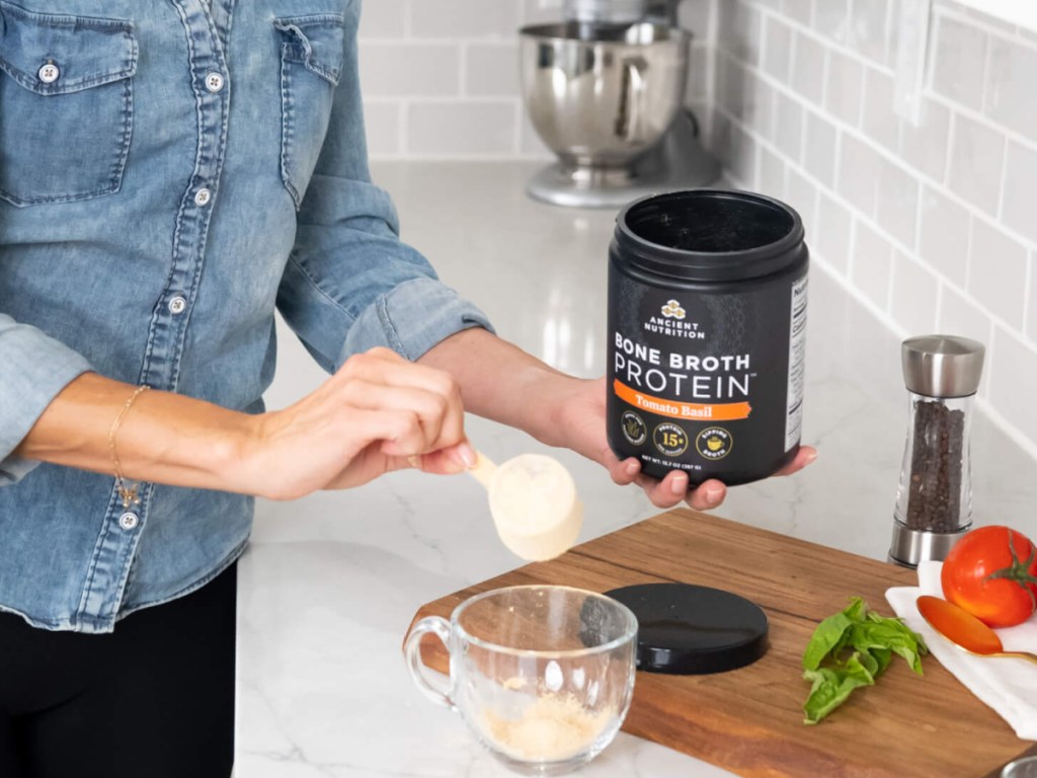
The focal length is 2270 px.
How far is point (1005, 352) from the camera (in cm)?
179.5
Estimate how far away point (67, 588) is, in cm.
144.7
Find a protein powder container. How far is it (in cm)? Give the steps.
Location: (706, 334)
Edge pixels: (704, 479), (708, 188)
Size in pixels = √((708 - 704)² + (479 - 188)²) = 291 px
Real size ≈ 16.5 cm
Depth = focal length × real size / size in pixels = 2270 × 16.5 / 291 = 128.7 cm
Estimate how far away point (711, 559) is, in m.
1.48
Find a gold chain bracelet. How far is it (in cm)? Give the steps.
Location: (120, 480)
Edge pixels: (124, 508), (138, 386)
Size in pixels = √((138 - 124)² + (508 - 386)²) = 123 px
Real size ≈ 7.8 cm
Depth = focal length × real size / size in pixels = 2270 × 7.8 / 123 = 144.0 cm
